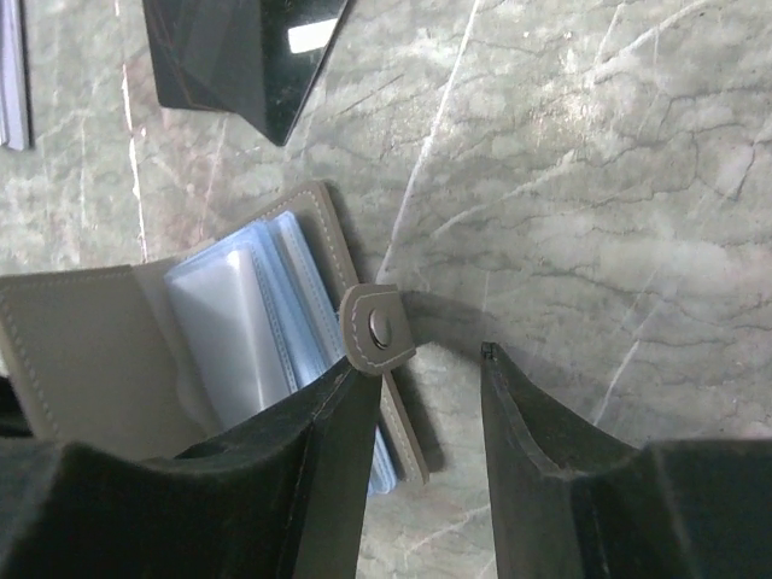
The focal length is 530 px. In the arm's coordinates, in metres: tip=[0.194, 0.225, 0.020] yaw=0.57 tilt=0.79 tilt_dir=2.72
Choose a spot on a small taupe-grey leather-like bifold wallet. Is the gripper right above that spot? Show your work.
Small taupe-grey leather-like bifold wallet: at (92, 344)
Where the gripper would land: (448, 340)
Offset right in the picture ≈ -0.081 m
Offset up in the picture ≈ 0.004 m
Picture right, in the arm's axes = (cos(yaw), sin(yaw)) = (cos(0.57), sin(0.57)) = (0.842, 0.540)
Picture up, in the arm's axes = (-sin(yaw), cos(yaw)) = (-0.540, 0.842)
Move = offset right × picture right + offset up × picture up = -0.081 × (0.842, 0.540) + 0.004 × (-0.540, 0.842) = (-0.070, -0.040) m
Goal = tip + move = (0.194, 0.225) + (-0.070, -0.040) = (0.124, 0.185) m
Length of the move = √((-0.070)² + (-0.040)²) = 0.081 m
Lined up (within 0.02 m)? 0.081 ≥ 0.02, so no
